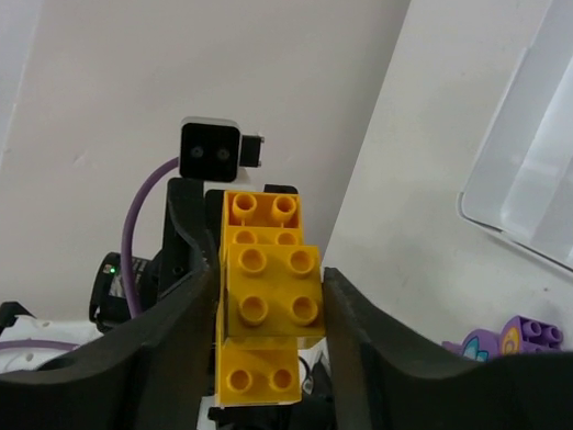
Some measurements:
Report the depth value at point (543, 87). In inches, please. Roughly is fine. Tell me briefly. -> The depth of point (543, 87) is 13 inches.
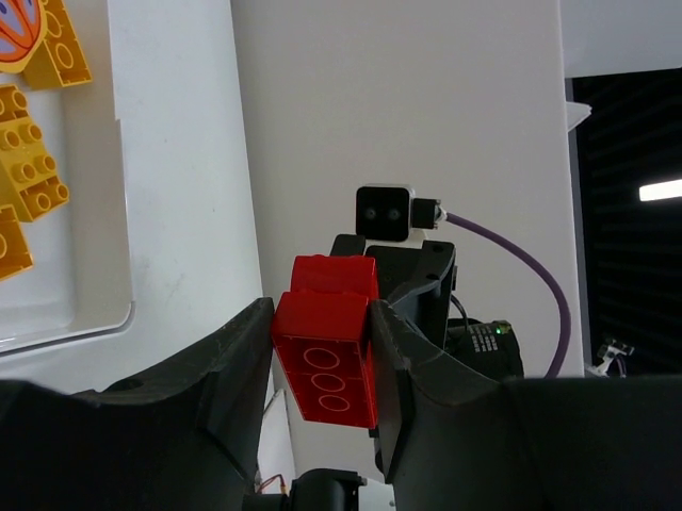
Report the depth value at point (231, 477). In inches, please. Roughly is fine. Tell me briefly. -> The depth of point (231, 477) is 3 inches.
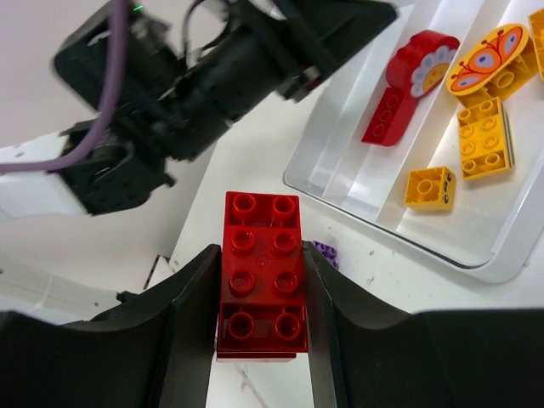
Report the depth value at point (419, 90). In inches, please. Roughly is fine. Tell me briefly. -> The depth of point (419, 90) is 12 inches.
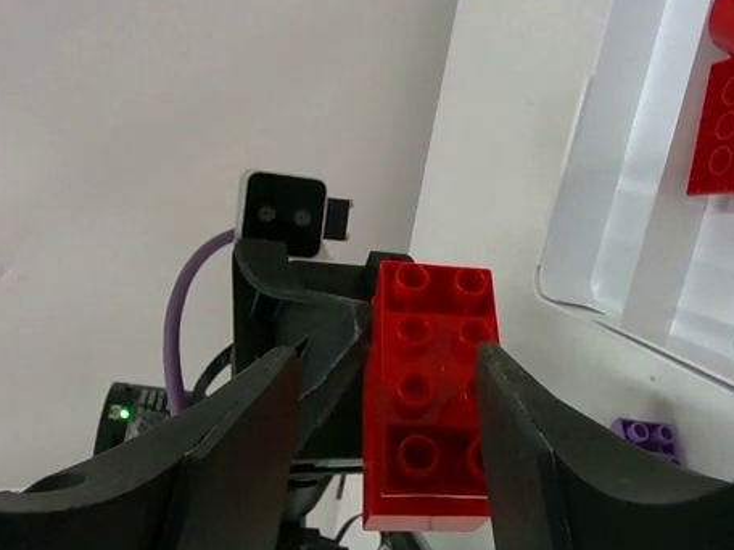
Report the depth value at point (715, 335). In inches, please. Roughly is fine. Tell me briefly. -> The depth of point (715, 335) is 11 inches.
